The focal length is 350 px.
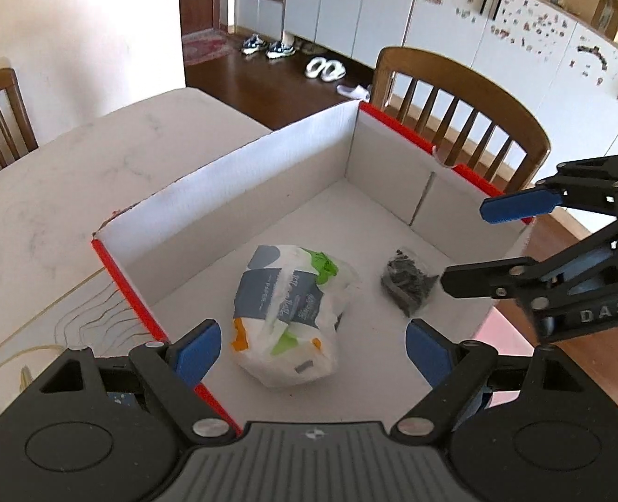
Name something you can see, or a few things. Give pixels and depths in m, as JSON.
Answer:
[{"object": "white cardboard box", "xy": [242, 191], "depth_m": 0.294}, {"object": "wooden chair", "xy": [466, 82], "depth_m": 0.645}, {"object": "pale tabletop", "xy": [38, 191], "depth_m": 0.357}, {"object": "white tissue pack", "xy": [289, 313], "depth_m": 0.241}, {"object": "small dark bag", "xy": [405, 280], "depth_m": 0.299}]

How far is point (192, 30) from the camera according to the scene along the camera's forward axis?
2449 mm

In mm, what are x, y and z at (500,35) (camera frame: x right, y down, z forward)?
(902, -1010, 1226)

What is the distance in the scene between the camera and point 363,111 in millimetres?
328

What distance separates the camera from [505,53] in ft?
4.155

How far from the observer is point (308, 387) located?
0.857 ft

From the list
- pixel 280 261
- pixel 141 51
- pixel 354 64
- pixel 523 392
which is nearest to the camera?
pixel 523 392

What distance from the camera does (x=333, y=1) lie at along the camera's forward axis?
5.780 ft

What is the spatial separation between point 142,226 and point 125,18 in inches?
41.52

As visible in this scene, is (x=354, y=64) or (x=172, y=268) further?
(x=354, y=64)

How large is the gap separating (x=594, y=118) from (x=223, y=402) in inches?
69.63

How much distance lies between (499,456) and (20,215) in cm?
49.8

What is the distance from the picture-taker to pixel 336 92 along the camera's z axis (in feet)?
6.629

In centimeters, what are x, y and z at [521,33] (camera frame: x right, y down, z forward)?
(97.3, -98.9, 114.6)

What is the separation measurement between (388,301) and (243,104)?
1836 mm

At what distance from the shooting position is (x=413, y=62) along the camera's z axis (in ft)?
2.245

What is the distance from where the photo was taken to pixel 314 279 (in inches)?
10.37

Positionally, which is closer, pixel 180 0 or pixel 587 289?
pixel 587 289
